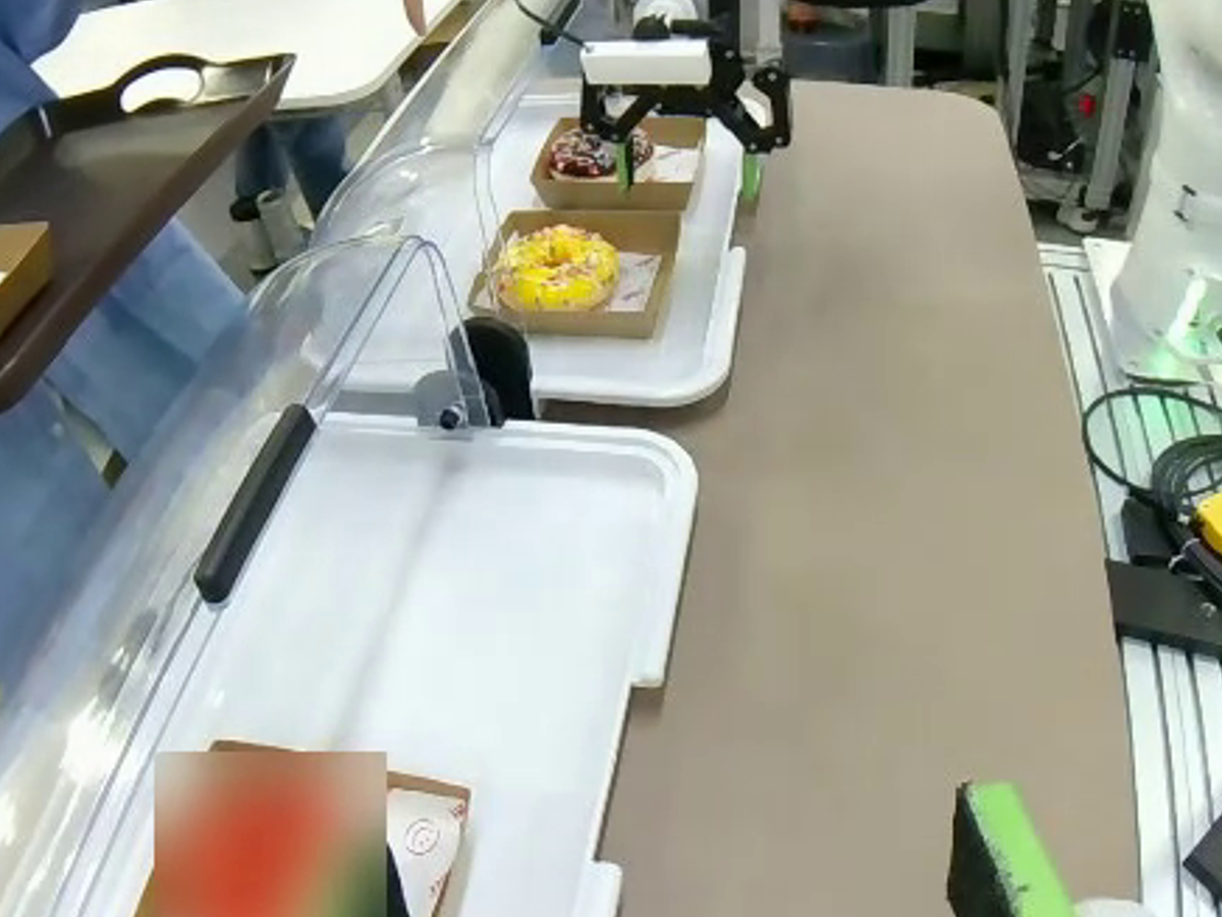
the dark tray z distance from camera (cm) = 56.7
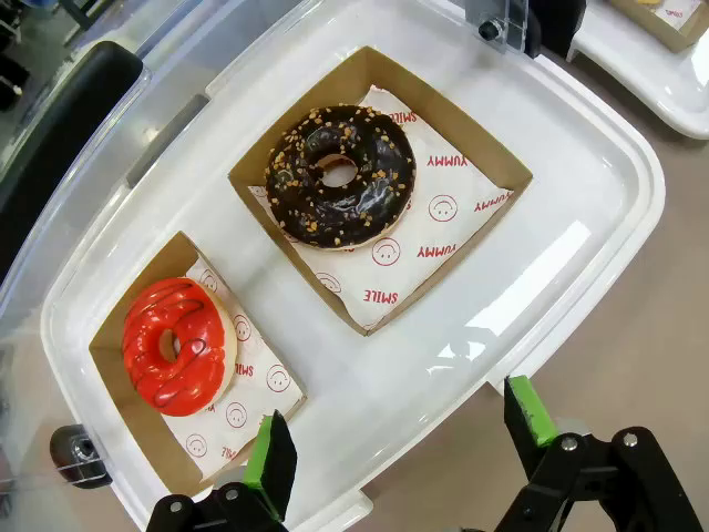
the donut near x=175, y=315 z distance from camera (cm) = 24.4
